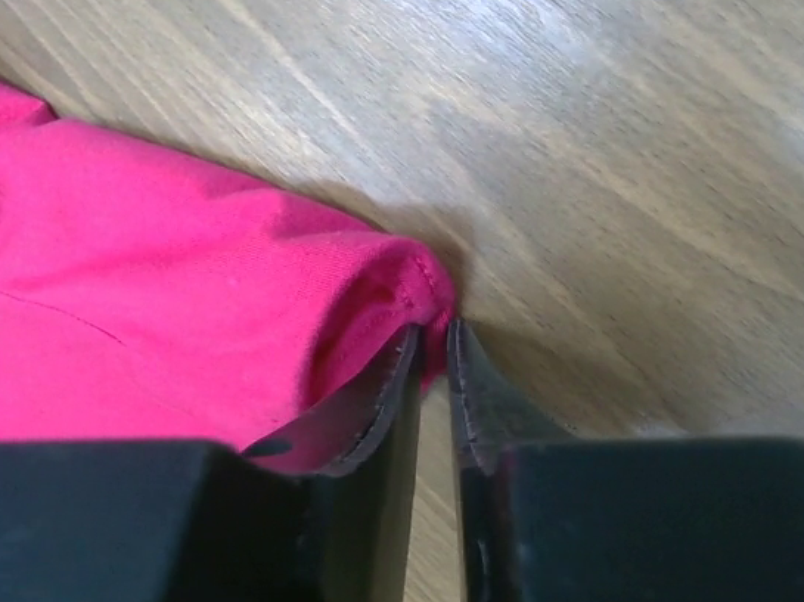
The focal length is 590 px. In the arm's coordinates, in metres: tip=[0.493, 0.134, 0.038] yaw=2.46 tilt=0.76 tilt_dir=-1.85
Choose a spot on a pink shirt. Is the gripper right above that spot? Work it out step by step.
Pink shirt: pixel (171, 298)
Going straight down, the gripper lands at: (438, 331)
Offset right in the picture ≈ -0.075 m
Offset up in the picture ≈ 0.006 m
Picture right, in the arm's axes = (cos(yaw), sin(yaw)) = (cos(2.46), sin(2.46)) = (-0.777, 0.630)
Picture up, in the arm's axes = (-sin(yaw), cos(yaw)) = (-0.630, -0.777)
Move = offset right · picture right + offset up · picture up = -0.075 · (-0.777, 0.630) + 0.006 · (-0.630, -0.777) = (0.054, -0.052) m
Target = tip + move = (0.493, 0.134) + (0.054, -0.052) = (0.547, 0.082) m
Length of the move = √(0.054² + (-0.052)²) = 0.075 m
Lined up (within 0.02 m)? 0.075 ≥ 0.02, so no
